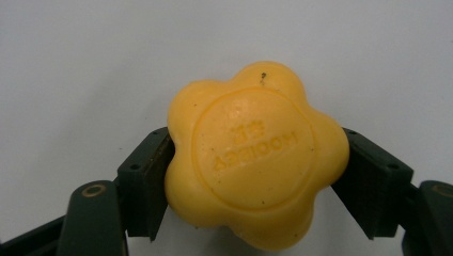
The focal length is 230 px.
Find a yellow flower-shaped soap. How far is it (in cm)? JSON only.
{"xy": [262, 154], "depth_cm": 6.7}
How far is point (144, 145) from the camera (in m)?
0.079
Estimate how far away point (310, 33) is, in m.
0.118
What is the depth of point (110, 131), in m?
0.111
